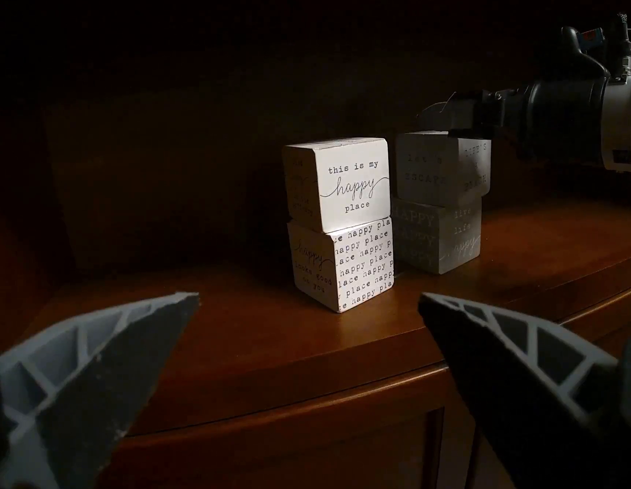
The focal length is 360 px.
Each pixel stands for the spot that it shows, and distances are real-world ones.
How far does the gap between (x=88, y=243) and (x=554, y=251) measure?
61.7cm

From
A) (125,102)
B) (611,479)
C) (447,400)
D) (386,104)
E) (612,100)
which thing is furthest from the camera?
(386,104)

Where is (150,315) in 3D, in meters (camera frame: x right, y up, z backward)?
(-0.043, -0.019, -0.092)

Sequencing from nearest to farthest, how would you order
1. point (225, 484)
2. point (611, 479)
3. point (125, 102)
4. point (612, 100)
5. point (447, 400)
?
1. point (611, 479)
2. point (612, 100)
3. point (225, 484)
4. point (447, 400)
5. point (125, 102)

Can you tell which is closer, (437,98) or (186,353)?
(186,353)

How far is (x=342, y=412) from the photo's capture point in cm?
29.4

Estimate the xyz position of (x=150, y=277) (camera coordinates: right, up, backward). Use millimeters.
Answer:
(-211, -46, -451)

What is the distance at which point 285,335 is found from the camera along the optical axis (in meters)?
0.310

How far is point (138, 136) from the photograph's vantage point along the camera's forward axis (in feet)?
1.509

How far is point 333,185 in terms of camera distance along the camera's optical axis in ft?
1.011

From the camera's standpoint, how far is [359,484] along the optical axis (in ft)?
1.138

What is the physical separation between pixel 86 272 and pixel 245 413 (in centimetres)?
36.1

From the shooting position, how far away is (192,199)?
1.660ft

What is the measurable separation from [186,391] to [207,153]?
335 mm

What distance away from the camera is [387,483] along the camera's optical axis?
14.06 inches

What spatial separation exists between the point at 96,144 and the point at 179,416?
37.7 centimetres

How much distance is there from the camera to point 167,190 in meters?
0.493

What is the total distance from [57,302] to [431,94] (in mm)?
607

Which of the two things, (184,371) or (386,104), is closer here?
(184,371)

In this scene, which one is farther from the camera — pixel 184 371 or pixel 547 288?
pixel 547 288

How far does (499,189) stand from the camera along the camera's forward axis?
63.1 centimetres

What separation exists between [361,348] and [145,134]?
39.6cm

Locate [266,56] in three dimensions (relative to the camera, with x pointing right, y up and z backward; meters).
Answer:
(-0.069, 0.263, -0.469)
